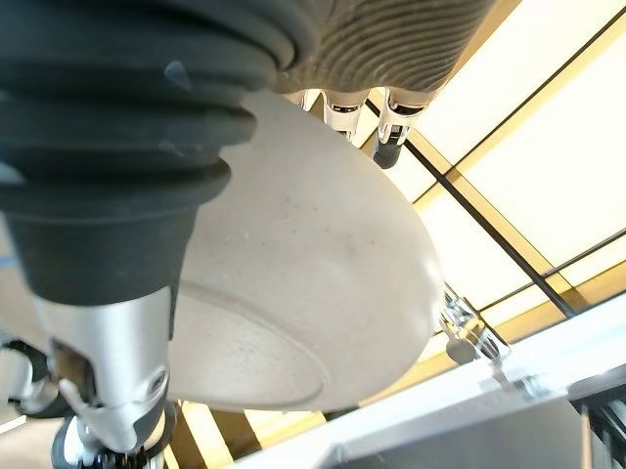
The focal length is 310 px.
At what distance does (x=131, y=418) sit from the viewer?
0.081m

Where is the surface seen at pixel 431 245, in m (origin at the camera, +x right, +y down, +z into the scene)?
(0.046, -0.001, 0.107)

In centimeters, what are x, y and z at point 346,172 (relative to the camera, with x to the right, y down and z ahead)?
(1.3, -2.1, 8.5)

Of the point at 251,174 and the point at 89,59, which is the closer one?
the point at 89,59

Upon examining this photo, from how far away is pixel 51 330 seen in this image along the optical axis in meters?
0.063

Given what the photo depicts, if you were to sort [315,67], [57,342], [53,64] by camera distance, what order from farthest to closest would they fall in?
[315,67] → [57,342] → [53,64]

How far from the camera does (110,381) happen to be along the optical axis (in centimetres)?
7.1

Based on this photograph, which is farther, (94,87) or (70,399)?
(70,399)

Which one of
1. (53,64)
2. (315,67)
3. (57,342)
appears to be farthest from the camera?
(315,67)

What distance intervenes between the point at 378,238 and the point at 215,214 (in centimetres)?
4.7

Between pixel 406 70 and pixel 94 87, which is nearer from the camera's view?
pixel 94 87

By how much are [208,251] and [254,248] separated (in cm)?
1.3

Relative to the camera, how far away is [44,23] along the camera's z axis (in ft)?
0.130

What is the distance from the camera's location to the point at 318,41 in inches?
2.80

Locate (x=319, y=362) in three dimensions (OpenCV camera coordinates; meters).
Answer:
(0.008, 0.043, 0.116)

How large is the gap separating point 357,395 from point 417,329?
4.6 centimetres

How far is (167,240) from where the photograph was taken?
0.059 metres

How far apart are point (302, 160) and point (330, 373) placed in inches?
3.30

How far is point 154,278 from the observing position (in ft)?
0.205

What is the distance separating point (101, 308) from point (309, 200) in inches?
2.12

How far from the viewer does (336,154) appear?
0.083 metres

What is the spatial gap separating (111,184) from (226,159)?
0.034m

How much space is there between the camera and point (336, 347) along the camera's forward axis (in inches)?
4.33
